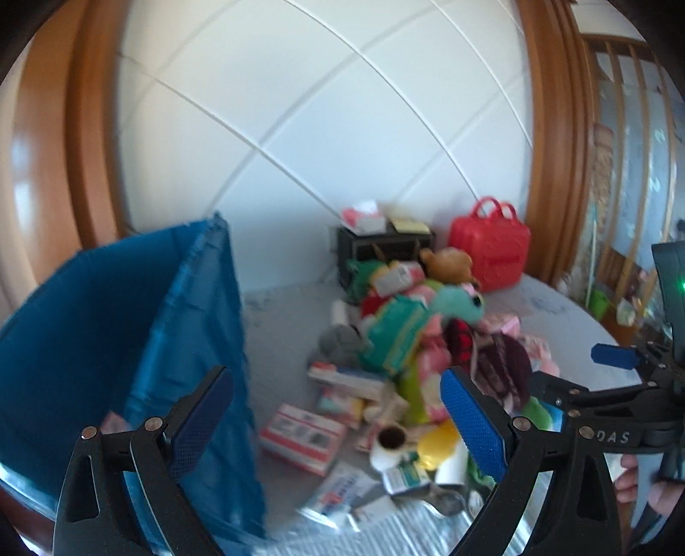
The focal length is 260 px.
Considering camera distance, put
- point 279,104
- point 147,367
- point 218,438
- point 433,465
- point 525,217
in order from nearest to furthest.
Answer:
point 147,367, point 218,438, point 433,465, point 279,104, point 525,217

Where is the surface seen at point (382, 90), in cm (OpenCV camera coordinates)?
(13.3, -60.3, 61.3)

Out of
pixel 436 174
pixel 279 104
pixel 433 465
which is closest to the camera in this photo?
pixel 433 465

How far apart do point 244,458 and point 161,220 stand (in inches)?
28.10

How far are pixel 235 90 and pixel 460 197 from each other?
2.696ft

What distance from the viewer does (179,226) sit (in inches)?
19.37

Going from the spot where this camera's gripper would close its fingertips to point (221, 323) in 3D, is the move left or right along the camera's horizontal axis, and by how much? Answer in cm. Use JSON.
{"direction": "left", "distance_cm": 13.3}

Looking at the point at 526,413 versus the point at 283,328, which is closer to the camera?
the point at 526,413

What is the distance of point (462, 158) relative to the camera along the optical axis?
0.777 metres

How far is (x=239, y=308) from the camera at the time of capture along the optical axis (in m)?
0.485

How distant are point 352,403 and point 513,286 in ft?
2.513

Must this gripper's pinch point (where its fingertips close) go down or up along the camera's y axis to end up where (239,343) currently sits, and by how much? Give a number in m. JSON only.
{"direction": "down", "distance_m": 0.043}

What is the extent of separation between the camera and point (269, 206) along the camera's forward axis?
719 mm

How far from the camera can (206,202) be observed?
65.9 cm

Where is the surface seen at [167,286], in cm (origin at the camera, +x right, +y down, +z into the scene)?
(-40.1, -1.4, 53.0)

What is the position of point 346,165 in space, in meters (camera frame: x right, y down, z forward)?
(0.024, -0.372, 0.714)

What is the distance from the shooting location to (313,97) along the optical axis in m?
0.588

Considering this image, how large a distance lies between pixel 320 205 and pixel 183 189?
1.349ft

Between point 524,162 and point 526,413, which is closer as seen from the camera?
point 526,413

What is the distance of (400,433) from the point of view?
30.8cm

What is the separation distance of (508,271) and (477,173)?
39.0 cm

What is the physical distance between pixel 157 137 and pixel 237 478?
808 mm

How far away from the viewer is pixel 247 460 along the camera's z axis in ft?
0.761

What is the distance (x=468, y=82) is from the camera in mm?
626

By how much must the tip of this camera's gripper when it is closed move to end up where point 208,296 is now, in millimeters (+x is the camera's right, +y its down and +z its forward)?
(-137, -31, 126)

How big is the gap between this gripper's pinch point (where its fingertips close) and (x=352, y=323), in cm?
52.9

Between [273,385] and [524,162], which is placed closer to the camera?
[273,385]
